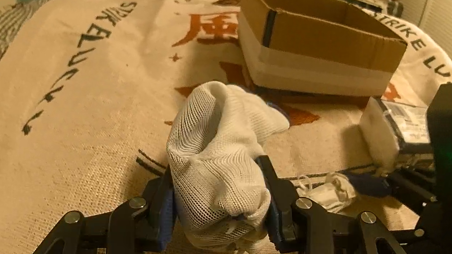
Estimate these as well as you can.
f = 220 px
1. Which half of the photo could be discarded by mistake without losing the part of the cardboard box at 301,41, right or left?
Left
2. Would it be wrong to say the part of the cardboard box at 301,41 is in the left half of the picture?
Yes
